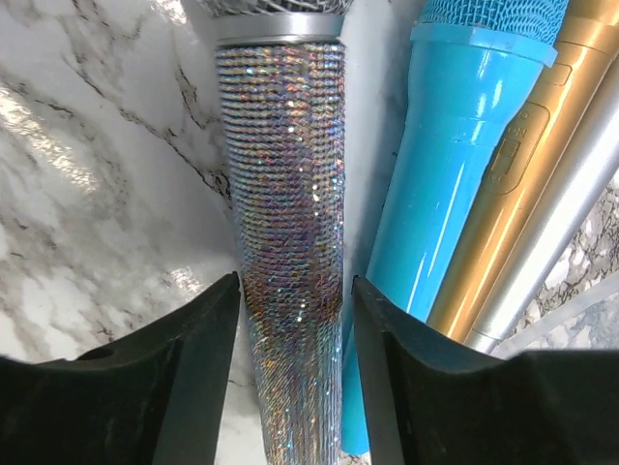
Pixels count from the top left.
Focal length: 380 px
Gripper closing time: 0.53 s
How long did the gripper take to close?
0.53 s
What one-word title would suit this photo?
Microphones
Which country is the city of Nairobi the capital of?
Nairobi is the capital of Kenya.
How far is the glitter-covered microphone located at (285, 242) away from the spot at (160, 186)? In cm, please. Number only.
5.4
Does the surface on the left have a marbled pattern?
Yes, it is pale with grey marbled veins.
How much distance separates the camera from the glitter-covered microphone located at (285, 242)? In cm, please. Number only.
12.7
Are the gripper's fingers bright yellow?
No, they're black.
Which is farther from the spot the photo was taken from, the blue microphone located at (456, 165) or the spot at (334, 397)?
spot at (334, 397)
